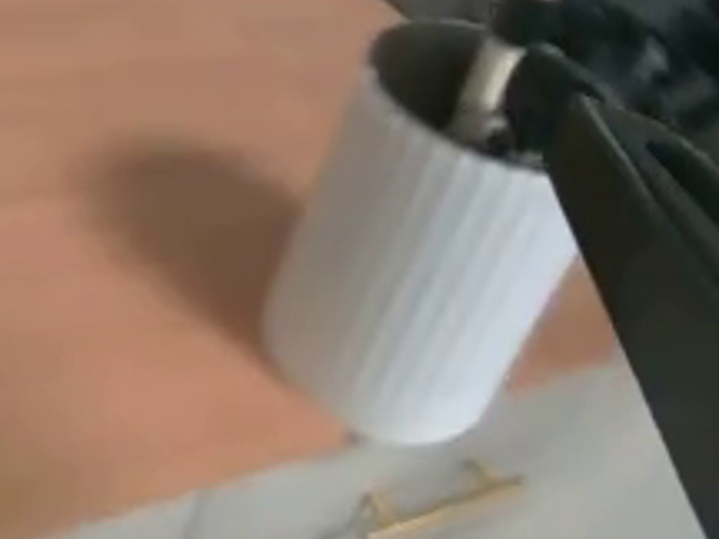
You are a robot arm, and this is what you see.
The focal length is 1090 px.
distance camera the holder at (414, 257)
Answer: 58.7 cm, roughly.
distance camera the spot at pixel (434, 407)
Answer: 64.7 cm, roughly.
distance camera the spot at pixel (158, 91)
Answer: 84.7 cm, roughly.
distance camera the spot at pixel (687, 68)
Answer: 115.5 cm, roughly.
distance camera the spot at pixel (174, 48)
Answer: 90.4 cm, roughly.
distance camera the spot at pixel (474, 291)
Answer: 59.1 cm, roughly.
